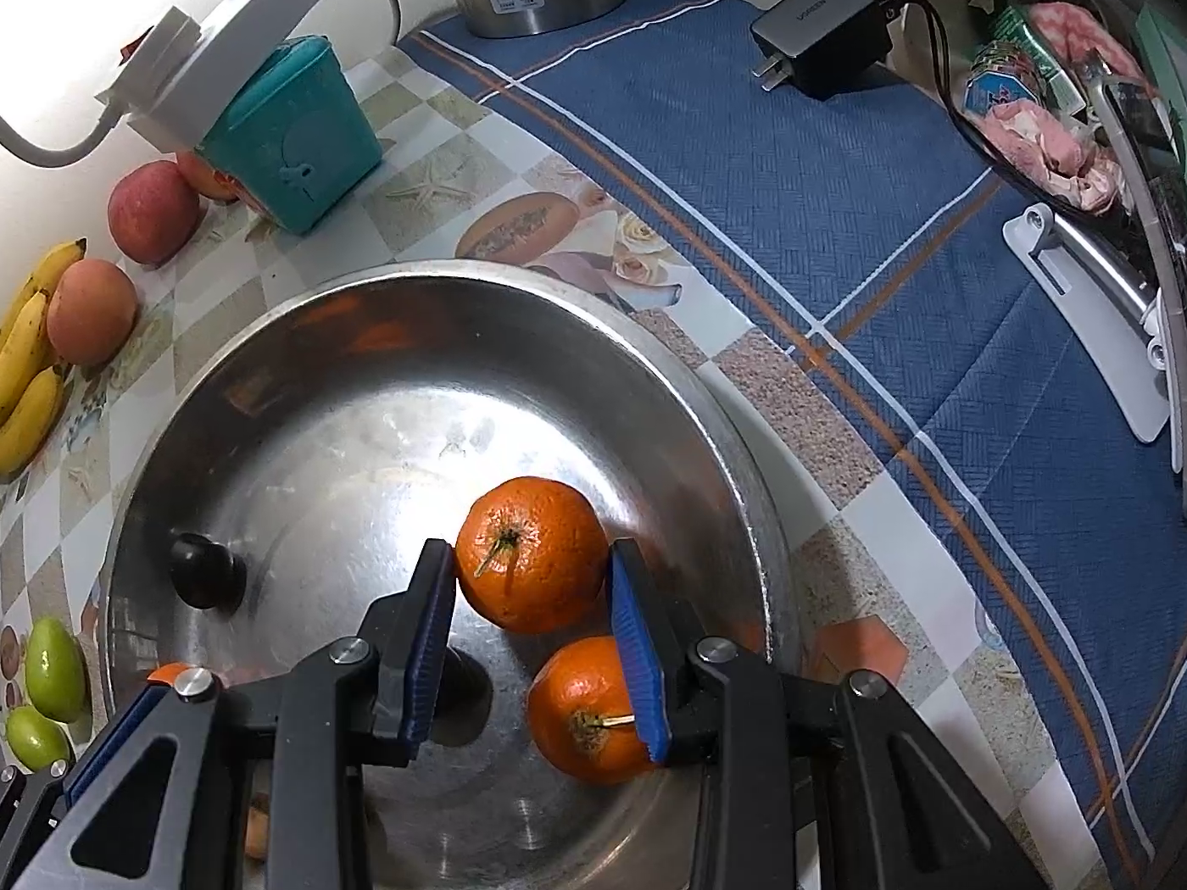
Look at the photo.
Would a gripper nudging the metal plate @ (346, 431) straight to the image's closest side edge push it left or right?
left
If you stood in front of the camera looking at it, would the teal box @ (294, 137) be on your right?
yes
